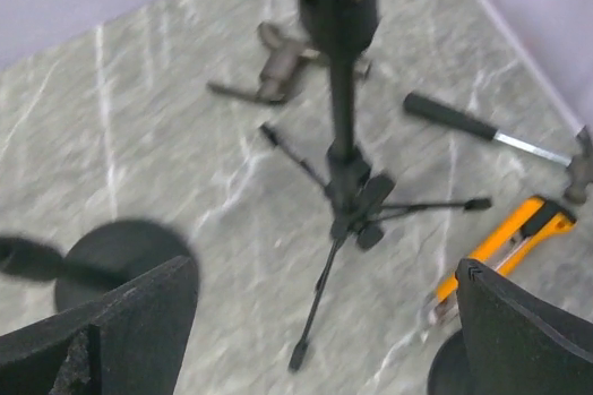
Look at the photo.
Q1. To crop the utility knife at [499, 255] out of the photo while keeping the hammer at [505, 142], which edge should you trim from: top or bottom?
A1. bottom

Q2. Seen through the front of a slide of this image, which side holds the hammer at [505, 142], left or right?
A2. right

Q3. If the camera's near clipping plane were pushed steadily outward, which of the utility knife at [499, 255] or the tripod at [349, 181] would get clipped first?
A3. the tripod

Q4. Would shifting the utility knife at [499, 255] a little to the left in the picture bring it closer to the tripod at [349, 181] there?
A4. yes

Q5. If objects in the photo were listed from top to bottom, which of the utility knife at [499, 255] or the tripod at [349, 181] would come earlier?
A5. the tripod

Q6. Suppose a caption reads 'the utility knife at [499, 255] appears on the right side of the tripod at [349, 181]'. Is the caption in error?
A6. no

